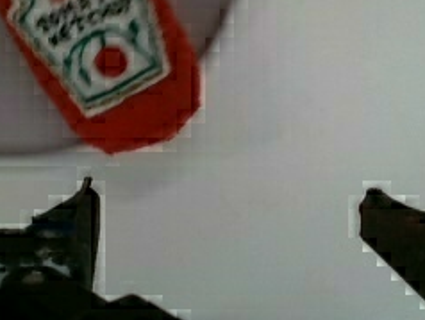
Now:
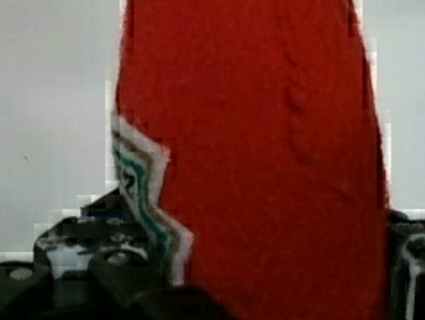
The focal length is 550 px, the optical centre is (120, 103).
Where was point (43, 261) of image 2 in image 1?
on the gripper
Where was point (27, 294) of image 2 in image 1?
on the gripper
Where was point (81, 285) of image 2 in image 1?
on the gripper
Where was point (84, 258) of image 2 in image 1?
on the gripper
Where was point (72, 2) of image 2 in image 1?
out of view
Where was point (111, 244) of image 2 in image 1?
on the gripper
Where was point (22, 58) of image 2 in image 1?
out of view
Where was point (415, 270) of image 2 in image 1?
on the gripper
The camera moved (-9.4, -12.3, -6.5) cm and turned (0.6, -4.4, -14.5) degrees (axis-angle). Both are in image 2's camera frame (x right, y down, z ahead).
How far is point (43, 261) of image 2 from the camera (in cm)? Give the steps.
Match in image 1: it moves with the camera, so can't triangulate
Depth ≈ 11.1 cm
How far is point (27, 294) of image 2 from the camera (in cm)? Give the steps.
Match in image 1: it moves with the camera, so can't triangulate
Depth ≈ 9.6 cm
